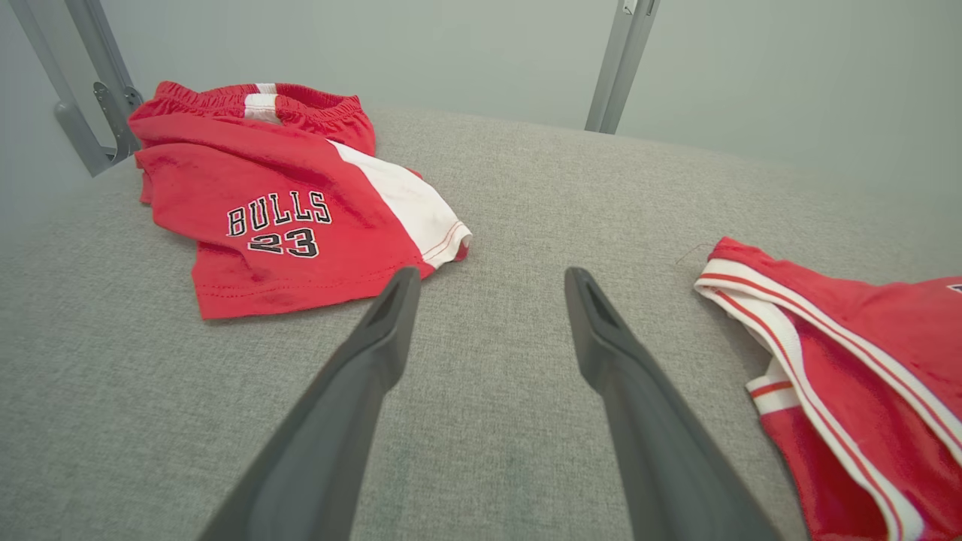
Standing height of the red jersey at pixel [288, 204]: 3.0 cm
